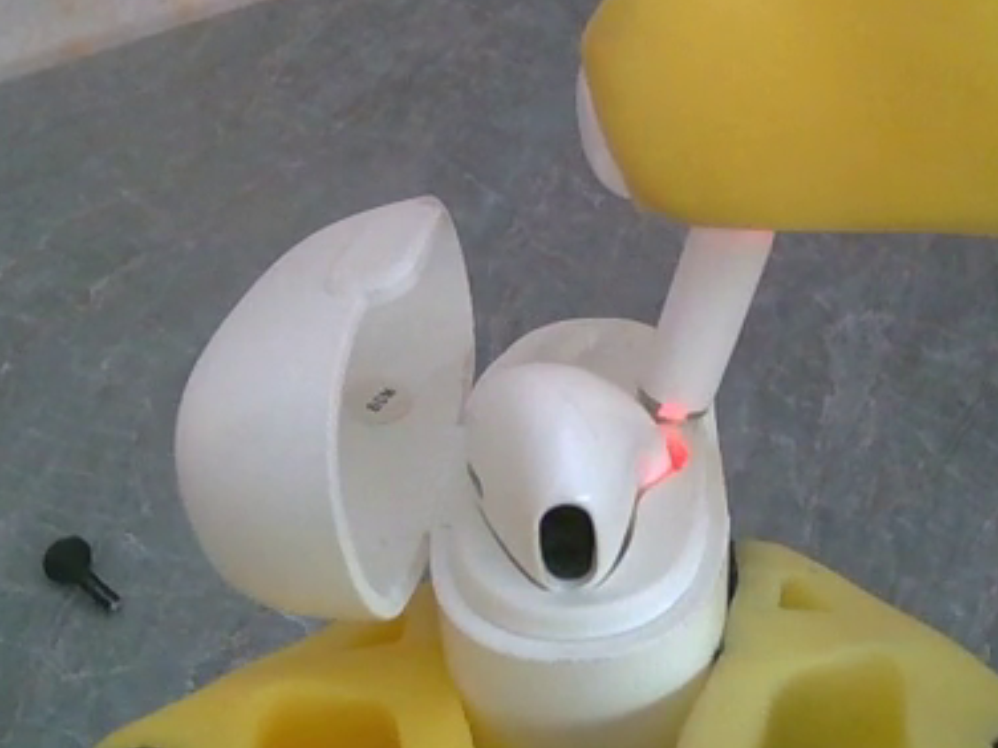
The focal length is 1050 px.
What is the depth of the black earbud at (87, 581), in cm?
38.5
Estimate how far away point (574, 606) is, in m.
0.065
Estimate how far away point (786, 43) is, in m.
0.061
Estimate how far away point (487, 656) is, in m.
0.066
